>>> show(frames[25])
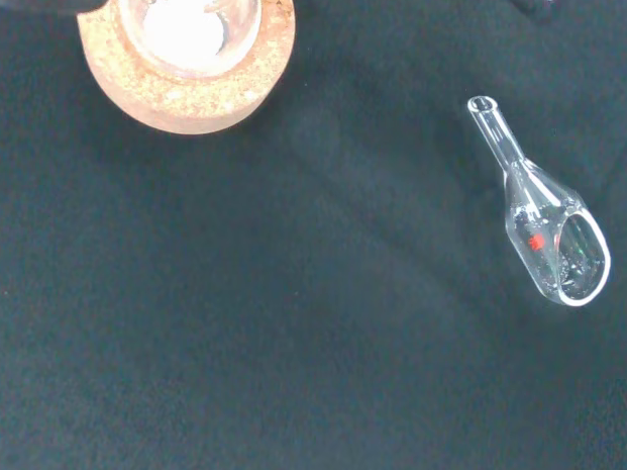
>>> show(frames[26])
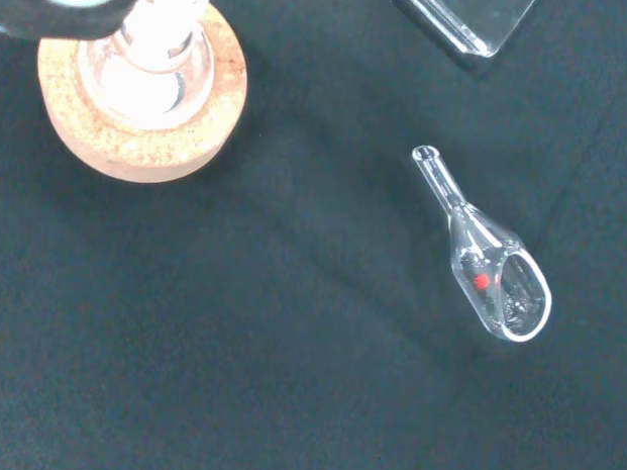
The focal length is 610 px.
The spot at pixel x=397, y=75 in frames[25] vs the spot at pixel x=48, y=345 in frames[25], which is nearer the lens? the spot at pixel x=48, y=345 in frames[25]
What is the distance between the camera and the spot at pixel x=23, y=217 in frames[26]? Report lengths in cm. I'd say 24.9 cm.
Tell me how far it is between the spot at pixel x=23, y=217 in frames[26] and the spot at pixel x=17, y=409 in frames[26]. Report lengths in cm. It comes to 7.4 cm.
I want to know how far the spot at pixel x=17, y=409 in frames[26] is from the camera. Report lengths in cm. It's roughly 23.8 cm from the lens.
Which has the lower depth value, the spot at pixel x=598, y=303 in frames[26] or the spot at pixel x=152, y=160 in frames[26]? That would be the spot at pixel x=152, y=160 in frames[26].
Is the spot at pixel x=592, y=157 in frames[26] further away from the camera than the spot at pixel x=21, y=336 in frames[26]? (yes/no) Yes
